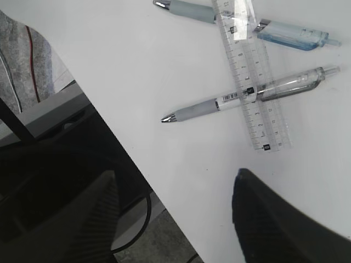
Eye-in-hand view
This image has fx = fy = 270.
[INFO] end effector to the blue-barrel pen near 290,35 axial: 113 mm
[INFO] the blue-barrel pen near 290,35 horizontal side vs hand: Right
